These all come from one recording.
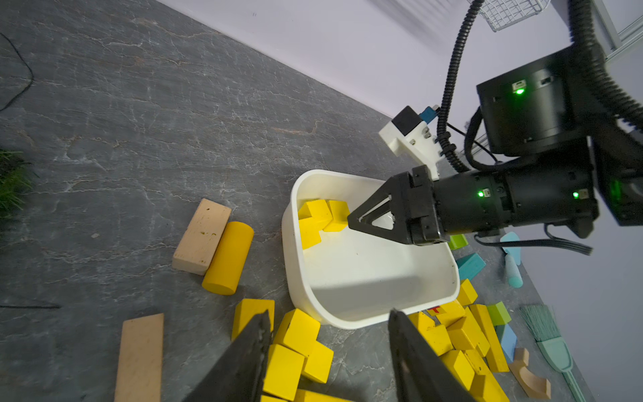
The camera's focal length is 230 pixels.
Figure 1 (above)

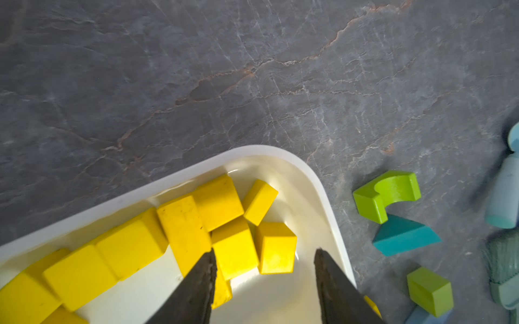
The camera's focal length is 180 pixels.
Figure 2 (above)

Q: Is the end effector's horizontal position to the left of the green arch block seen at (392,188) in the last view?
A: yes
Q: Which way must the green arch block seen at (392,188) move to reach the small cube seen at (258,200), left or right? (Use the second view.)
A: left
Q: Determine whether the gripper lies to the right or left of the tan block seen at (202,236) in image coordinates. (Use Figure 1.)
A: right
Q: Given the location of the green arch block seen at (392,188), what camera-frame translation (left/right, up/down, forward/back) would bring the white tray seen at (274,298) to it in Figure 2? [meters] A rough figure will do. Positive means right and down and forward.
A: 0.13, -0.10, 0.02
